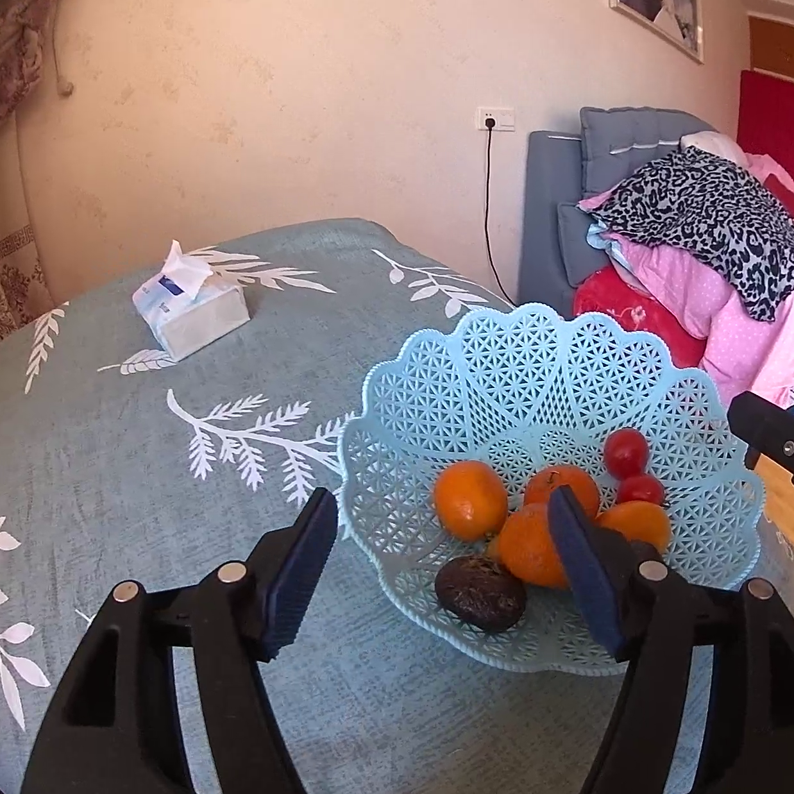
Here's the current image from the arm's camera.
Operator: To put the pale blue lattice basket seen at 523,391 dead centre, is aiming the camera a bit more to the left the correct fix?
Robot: no
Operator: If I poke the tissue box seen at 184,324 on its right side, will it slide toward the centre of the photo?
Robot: no
